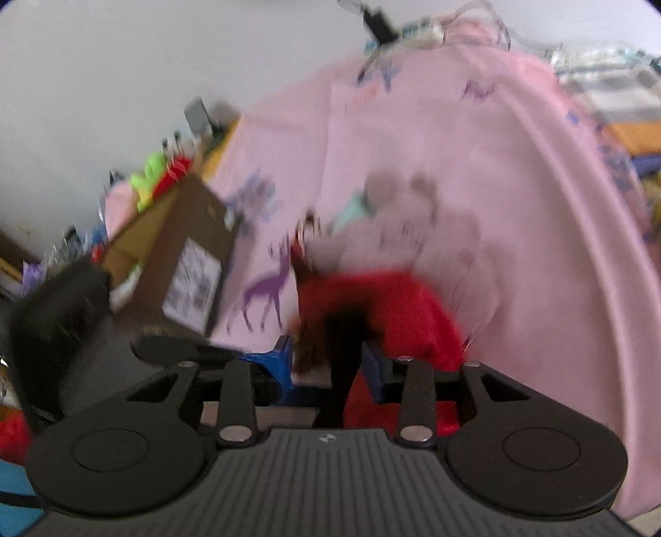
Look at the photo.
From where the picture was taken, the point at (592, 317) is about 0.14 m away.
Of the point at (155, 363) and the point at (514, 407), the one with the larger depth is the point at (155, 363).
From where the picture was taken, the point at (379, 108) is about 0.38 m away.
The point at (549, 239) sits 0.18 m from the camera.
